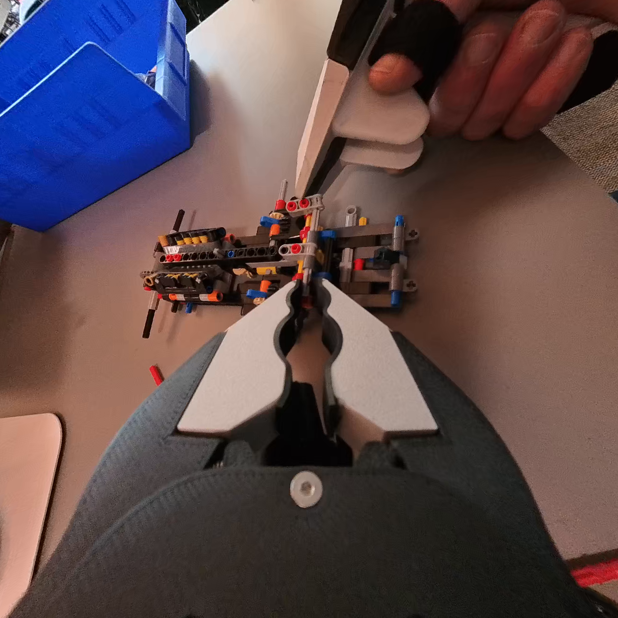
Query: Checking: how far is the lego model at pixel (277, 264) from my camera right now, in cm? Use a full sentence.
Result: The lego model at pixel (277, 264) appears at a camera distance of 16.5 cm.
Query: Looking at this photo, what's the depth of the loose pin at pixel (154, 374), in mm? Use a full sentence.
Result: The camera is separated from the loose pin at pixel (154, 374) by 205 mm.
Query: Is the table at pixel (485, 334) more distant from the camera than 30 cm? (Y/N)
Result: N.
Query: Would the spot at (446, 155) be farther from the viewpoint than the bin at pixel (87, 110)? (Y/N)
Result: N.
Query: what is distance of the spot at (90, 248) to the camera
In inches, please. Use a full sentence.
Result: The spot at (90, 248) lies at roughly 12.0 in from the camera.
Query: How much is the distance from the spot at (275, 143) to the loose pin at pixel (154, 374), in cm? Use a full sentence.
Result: The Euclidean distance from the spot at (275, 143) to the loose pin at pixel (154, 374) measures 22.9 cm.
